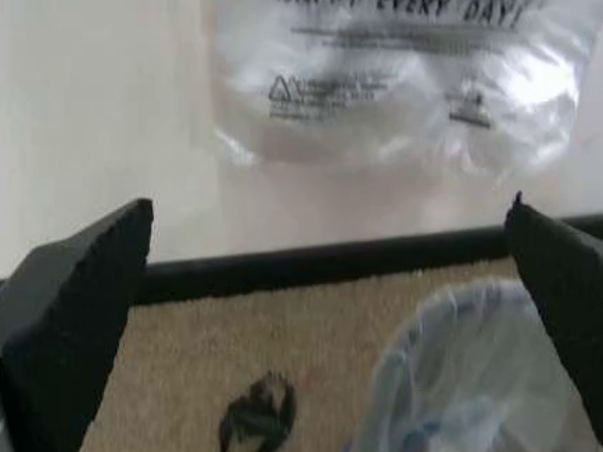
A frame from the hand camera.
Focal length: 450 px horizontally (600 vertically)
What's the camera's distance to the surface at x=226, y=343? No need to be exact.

It's roughly 22 in from the lens.

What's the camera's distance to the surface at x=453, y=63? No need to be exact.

It's roughly 16 in from the lens.

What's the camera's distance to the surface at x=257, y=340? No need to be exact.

It's roughly 22 in from the lens.

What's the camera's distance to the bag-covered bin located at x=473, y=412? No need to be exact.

It's roughly 13 in from the lens.

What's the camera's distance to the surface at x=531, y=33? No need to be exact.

It's roughly 16 in from the lens.

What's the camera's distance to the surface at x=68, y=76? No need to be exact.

It's roughly 16 in from the lens.

